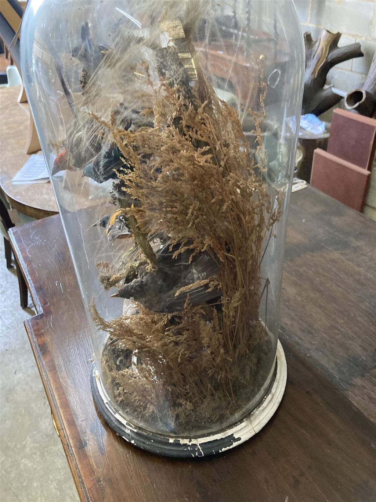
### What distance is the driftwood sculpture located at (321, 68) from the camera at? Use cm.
250 centimeters

